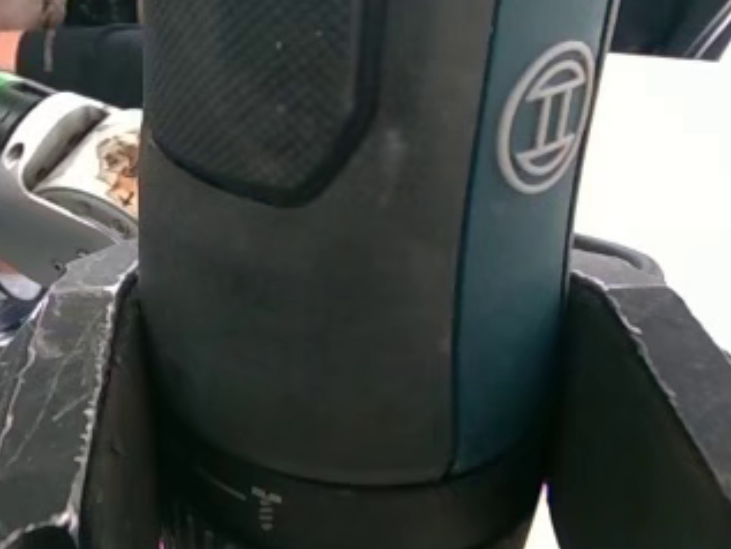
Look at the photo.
Measured from the camera, the spot at pixel (598, 305) is 0.078 meters away.
The distance from the camera to the spot at pixel (323, 462) is 0.074 meters.
The spot at pixel (697, 374) is at a depth of 0.070 meters.
Along the optical axis, the spot at pixel (61, 164) is offset behind the spot at pixel (556, 497) by 0.165 meters.
